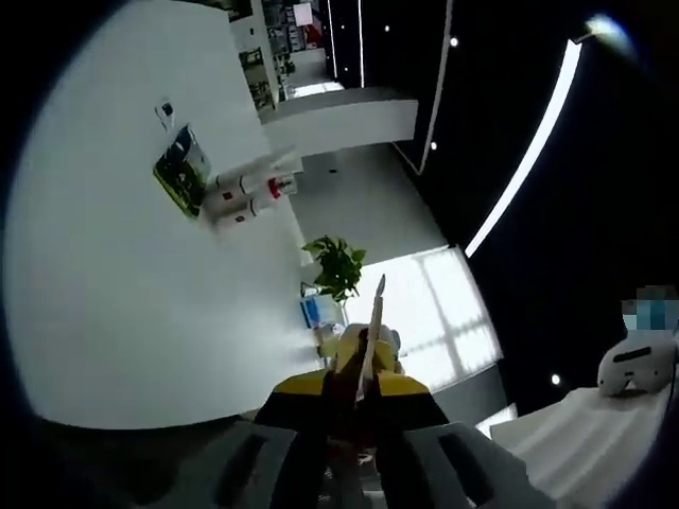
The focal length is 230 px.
The spot at (x=365, y=178) — depth in centimeters? Use a full sentence. -> The depth at the spot at (x=365, y=178) is 331 cm.
Not the pixel distance, the real one: how far is the spot at (x=472, y=376) from the spot at (x=158, y=269) in centimeters? Use a full sentence. -> A straight line from the spot at (x=472, y=376) to the spot at (x=158, y=269) would be 291 cm long.
Which one is less deep in the scene, the spot at (x=177, y=146) or the spot at (x=321, y=82)? Use a full sentence. -> Between the spot at (x=177, y=146) and the spot at (x=321, y=82), the one closer to the camera is the spot at (x=177, y=146).
closer to camera: the spot at (x=284, y=192) or the spot at (x=314, y=99)? Use a full sentence. -> Depth-wise, of the spot at (x=284, y=192) and the spot at (x=314, y=99), the nearer is the spot at (x=284, y=192).
Roughly how far is the spot at (x=284, y=192) from the spot at (x=177, y=146) in the actual scene in centimeters? Use a full sentence. -> distance from the spot at (x=284, y=192) to the spot at (x=177, y=146) is roughly 22 cm
Estimate how far from the lens the spot at (x=472, y=376) is. Answer in centimeters. Use a full sentence. -> Seen from the camera, the spot at (x=472, y=376) lies at a depth of 216 cm.
